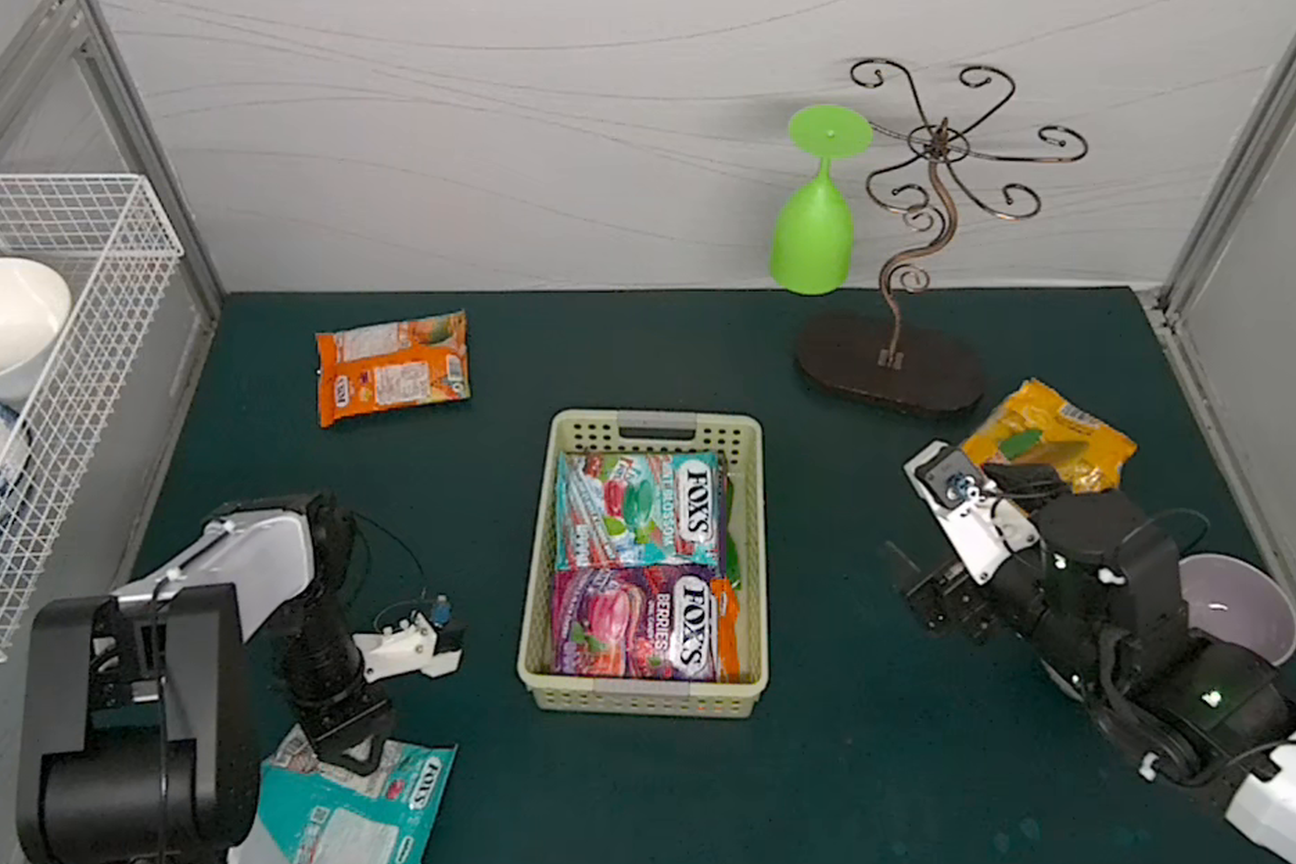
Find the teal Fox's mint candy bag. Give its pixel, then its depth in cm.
(617, 509), 96.8 cm
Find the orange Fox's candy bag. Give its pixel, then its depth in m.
(369, 366), 1.151 m
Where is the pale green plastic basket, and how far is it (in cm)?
(646, 560), 93.9 cm
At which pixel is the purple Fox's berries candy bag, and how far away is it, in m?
(643, 621), 0.906 m
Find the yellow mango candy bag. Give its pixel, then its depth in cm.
(1033, 426), 106.5 cm
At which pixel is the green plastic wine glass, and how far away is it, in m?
(810, 244), 0.977 m
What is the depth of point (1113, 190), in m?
1.166
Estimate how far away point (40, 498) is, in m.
0.640
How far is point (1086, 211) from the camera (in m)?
1.199
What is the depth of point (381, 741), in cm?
83.0
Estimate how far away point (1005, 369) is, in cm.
117.2
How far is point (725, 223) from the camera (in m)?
1.181
